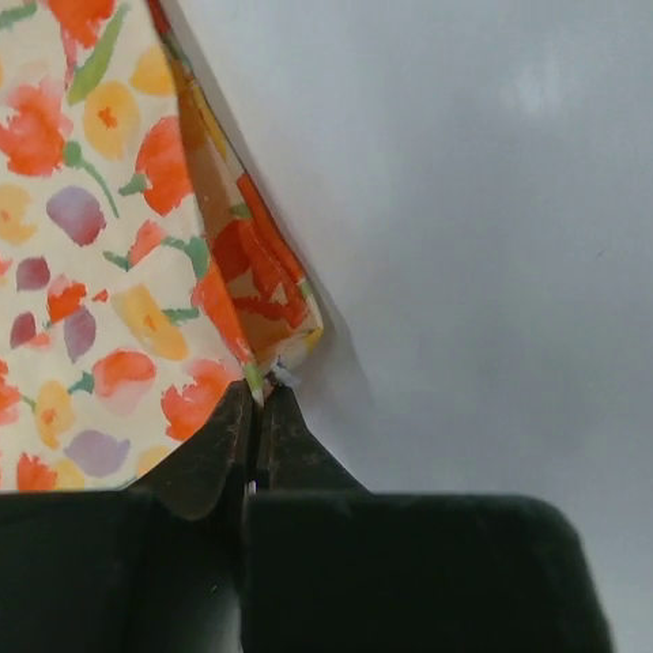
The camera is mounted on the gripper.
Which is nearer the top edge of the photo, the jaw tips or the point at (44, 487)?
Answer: the jaw tips
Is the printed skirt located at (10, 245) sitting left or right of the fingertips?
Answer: left
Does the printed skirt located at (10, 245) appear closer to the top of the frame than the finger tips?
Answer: yes
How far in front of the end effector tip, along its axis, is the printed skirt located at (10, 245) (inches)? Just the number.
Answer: 2.2
